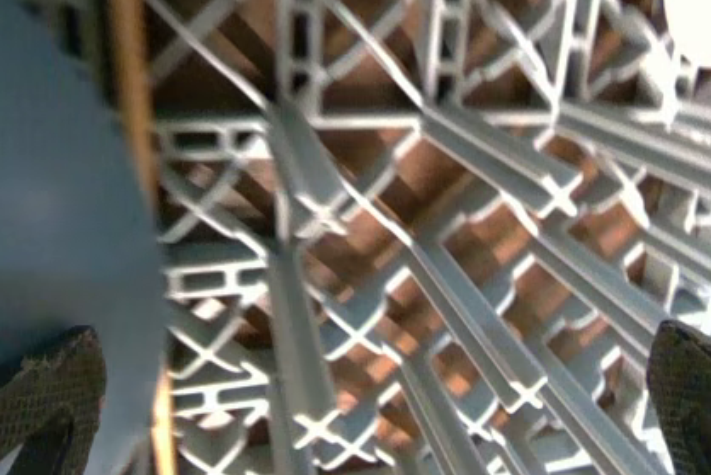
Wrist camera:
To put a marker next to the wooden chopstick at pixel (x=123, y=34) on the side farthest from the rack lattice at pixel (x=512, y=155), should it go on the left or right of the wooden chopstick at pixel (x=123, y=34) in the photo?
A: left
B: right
A
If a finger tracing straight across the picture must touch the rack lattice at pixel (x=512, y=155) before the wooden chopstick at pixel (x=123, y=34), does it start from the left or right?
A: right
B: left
A
